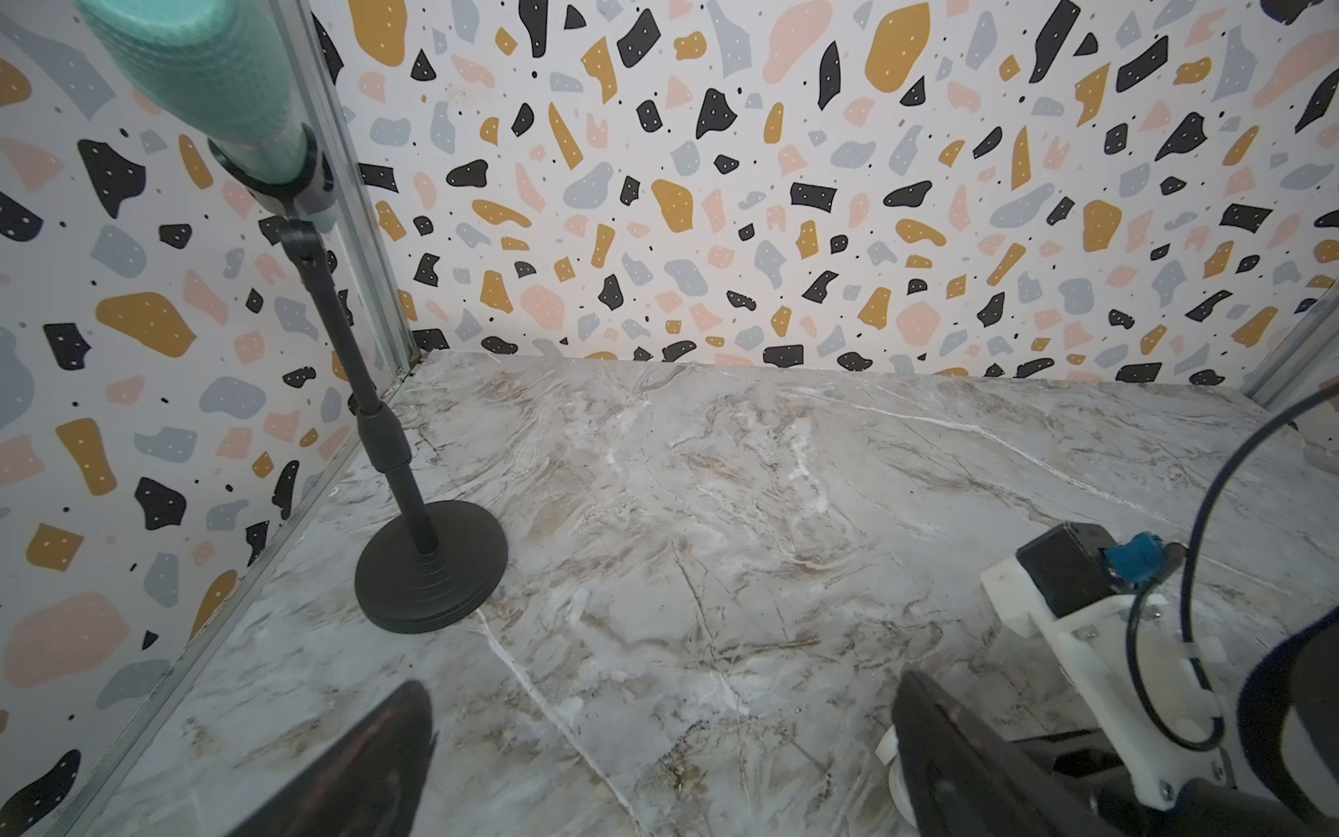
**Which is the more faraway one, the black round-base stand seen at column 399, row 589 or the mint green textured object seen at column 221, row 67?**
The black round-base stand.

